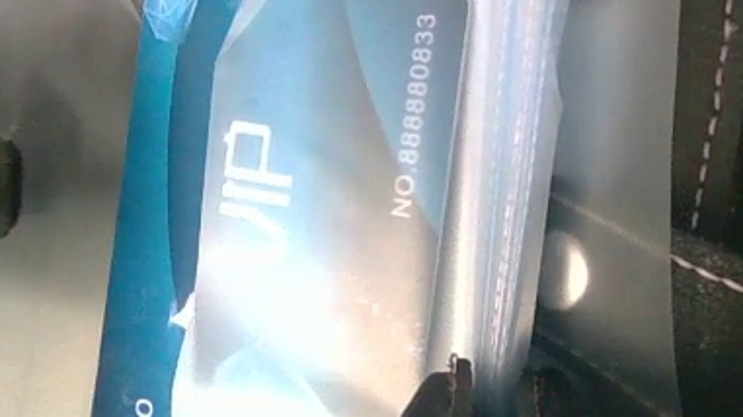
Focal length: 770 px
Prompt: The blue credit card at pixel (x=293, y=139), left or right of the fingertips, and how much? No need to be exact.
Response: 0.03 m left, approximately.

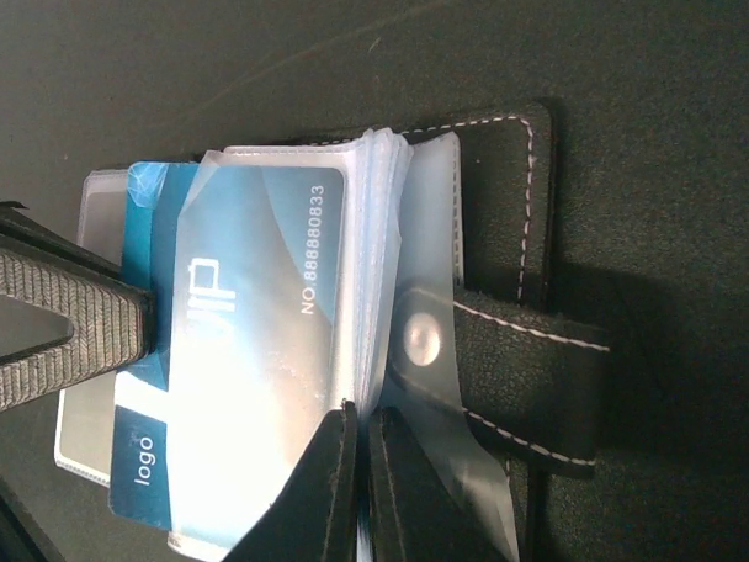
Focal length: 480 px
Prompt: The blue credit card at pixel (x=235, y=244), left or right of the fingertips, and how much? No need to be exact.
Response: 0.03 m left, approximately.

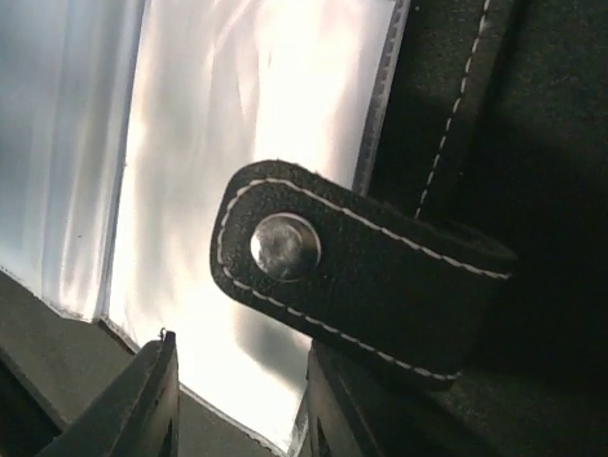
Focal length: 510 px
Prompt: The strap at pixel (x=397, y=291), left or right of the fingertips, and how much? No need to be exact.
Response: 0.02 m right, approximately.

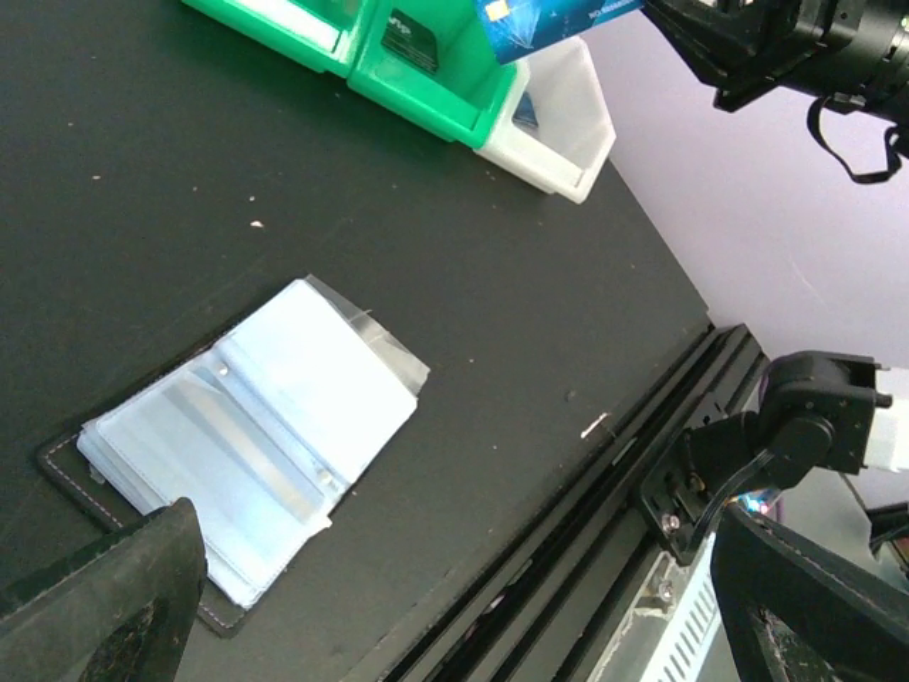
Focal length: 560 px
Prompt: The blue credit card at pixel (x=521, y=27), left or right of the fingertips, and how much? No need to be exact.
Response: 0.03 m right, approximately.

